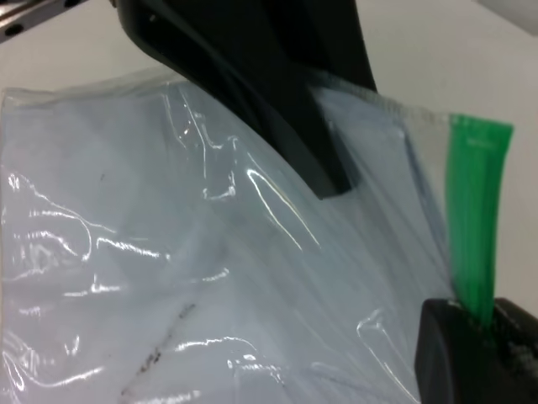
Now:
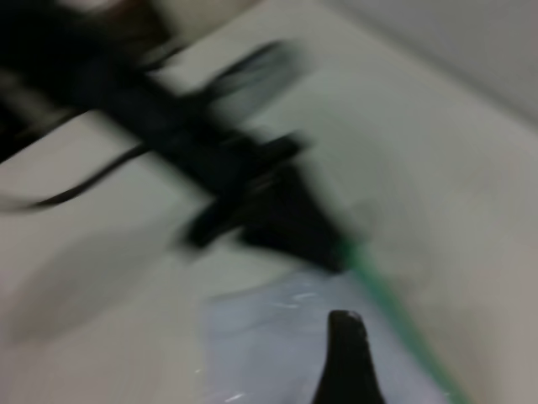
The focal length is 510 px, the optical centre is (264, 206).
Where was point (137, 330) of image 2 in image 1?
out of view
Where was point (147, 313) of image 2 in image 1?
out of view
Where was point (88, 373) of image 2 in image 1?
out of view
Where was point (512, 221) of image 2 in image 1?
out of view
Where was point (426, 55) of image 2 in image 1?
out of view
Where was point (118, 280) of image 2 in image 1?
out of view
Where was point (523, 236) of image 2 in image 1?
out of view
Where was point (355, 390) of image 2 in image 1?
on the gripper
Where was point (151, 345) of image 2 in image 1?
out of view
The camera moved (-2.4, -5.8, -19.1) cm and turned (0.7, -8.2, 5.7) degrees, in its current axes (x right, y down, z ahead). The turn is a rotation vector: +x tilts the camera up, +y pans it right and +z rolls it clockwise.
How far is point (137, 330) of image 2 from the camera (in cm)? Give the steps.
In image 1: out of view, so can't triangulate
Depth ≈ 46.0 cm
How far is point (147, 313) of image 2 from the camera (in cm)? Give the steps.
In image 1: out of view, so can't triangulate
Depth ≈ 46.7 cm
